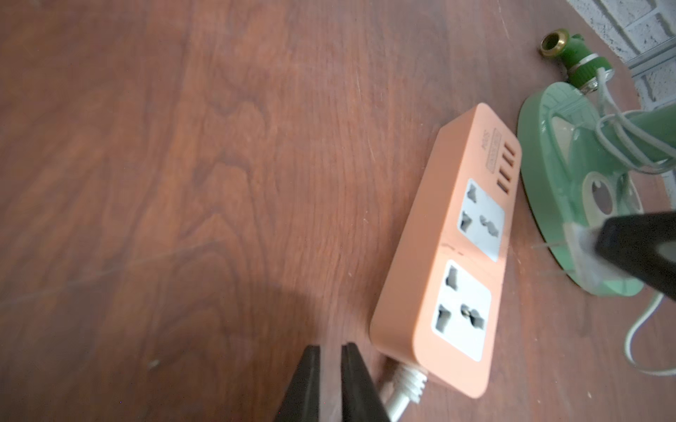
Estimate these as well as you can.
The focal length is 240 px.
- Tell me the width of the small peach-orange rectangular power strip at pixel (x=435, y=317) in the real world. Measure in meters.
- Around 0.058 m
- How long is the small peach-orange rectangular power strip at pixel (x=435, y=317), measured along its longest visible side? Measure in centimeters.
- Around 14.3 cm
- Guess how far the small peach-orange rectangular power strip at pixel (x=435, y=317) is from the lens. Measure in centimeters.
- Around 10.0 cm
